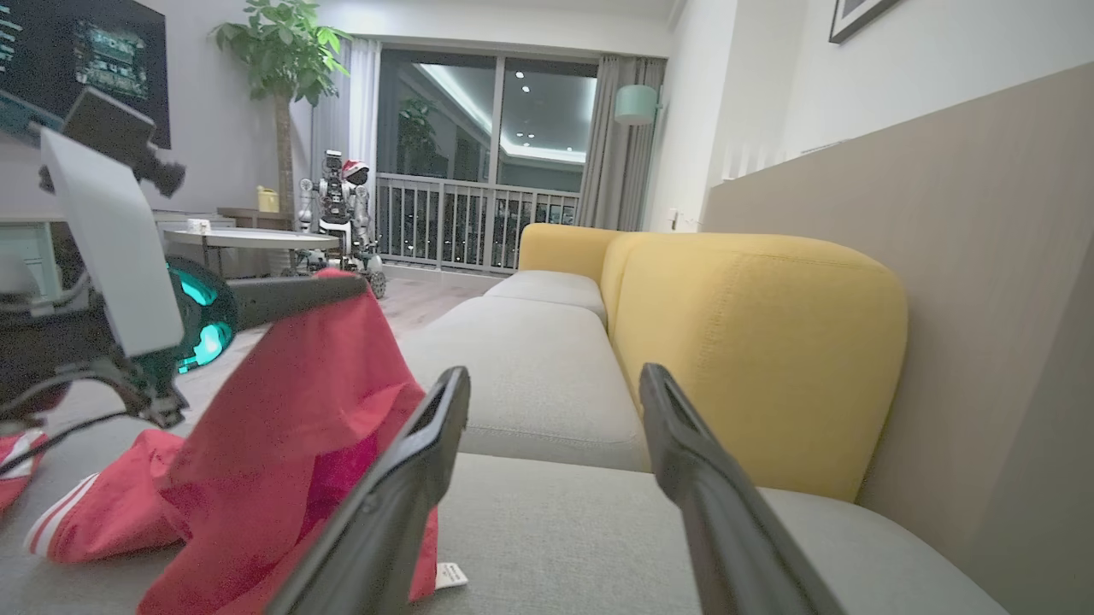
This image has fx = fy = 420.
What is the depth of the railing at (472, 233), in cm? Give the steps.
Physical size: about 80.3 cm
Opposite edges: (469, 268), (478, 184)
Size in pixels = sqrt((478 - 469)^2 + (268 - 184)^2) = 84 px
Depth = focal length * physical size / size in pixels = 420 * 80.3 / 84 = 401.5 cm
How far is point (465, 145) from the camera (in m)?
3.996
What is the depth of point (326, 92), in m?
2.988
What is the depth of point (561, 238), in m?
2.906
